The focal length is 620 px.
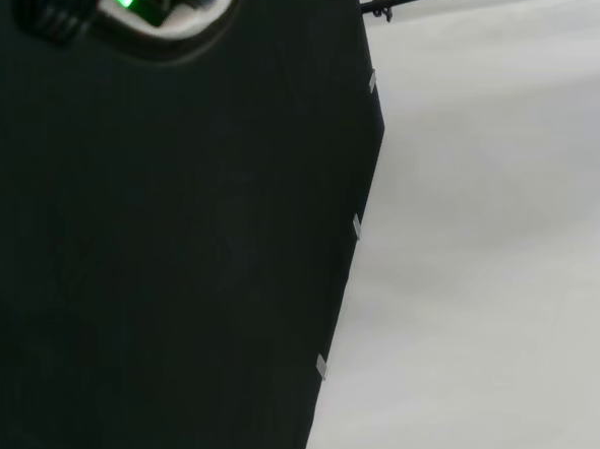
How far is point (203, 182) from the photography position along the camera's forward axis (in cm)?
54.5

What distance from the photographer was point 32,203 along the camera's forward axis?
1.204 ft

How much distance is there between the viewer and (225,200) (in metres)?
0.58

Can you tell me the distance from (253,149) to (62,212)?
274 millimetres

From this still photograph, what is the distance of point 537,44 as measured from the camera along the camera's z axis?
1.12 metres

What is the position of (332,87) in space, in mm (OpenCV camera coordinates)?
(44, -189, 853)

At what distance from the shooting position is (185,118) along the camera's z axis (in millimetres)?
515

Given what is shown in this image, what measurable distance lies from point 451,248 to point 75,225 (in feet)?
2.05

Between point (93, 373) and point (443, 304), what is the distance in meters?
0.55

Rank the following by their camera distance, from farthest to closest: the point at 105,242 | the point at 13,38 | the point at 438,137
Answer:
the point at 438,137 > the point at 105,242 > the point at 13,38

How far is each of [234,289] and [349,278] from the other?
1.174 ft

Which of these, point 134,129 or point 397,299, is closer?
point 134,129

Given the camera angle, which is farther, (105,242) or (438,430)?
(438,430)

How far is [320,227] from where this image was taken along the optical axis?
0.83 metres

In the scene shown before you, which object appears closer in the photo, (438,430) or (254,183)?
(254,183)

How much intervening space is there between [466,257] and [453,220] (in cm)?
7.0

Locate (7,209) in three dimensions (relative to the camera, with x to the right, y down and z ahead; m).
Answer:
(-0.162, -0.008, 0.351)

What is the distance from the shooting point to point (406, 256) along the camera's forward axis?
922 millimetres

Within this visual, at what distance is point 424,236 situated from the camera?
936 mm

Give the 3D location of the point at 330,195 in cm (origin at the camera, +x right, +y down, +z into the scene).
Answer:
(4.2, -4.0, 85.8)

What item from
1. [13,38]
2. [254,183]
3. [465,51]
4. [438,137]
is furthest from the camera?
[465,51]

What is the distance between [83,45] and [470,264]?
2.088 ft

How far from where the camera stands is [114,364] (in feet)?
1.44
